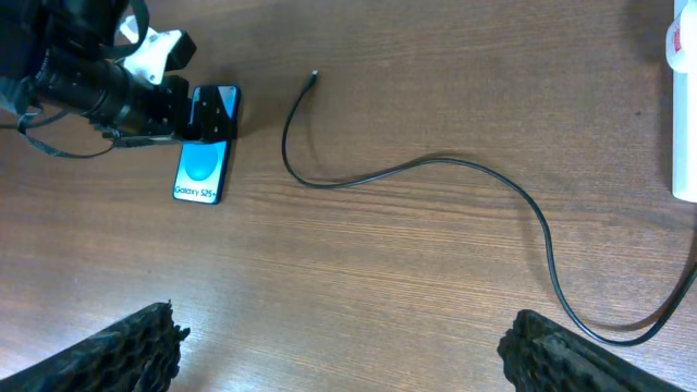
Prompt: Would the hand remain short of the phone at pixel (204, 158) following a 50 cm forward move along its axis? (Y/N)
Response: N

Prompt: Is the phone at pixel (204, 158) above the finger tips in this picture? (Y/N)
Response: Y

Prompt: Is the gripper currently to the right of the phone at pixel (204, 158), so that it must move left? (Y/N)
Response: Y

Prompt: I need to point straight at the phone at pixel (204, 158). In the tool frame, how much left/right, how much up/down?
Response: 18.7 cm left and 7.6 cm down

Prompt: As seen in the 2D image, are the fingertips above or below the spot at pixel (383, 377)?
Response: above

